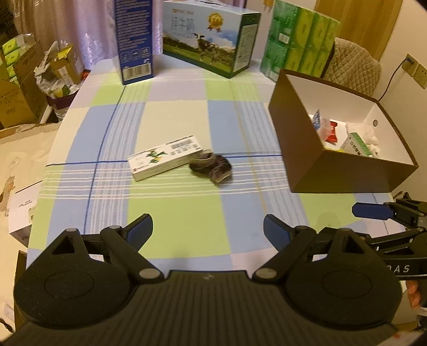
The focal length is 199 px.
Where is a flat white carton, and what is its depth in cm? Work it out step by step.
Pixel: (164, 157)
Edges: (130, 169), (200, 145)
Size in pixels = √((200 - 130)² + (169 - 145)²) = 74 px
Real size ≈ 12.4 cm
Depth = focal length × real size / size in pixels = 199 × 12.4 / 74 = 33.3 cm
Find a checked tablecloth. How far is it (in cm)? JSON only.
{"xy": [171, 210], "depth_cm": 29.8}
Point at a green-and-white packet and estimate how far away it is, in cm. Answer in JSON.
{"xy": [356, 145], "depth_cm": 37.0}
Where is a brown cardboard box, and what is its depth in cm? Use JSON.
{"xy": [339, 173], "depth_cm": 28.5}
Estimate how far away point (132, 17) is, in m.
0.328
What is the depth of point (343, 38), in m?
0.547
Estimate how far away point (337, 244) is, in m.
0.070
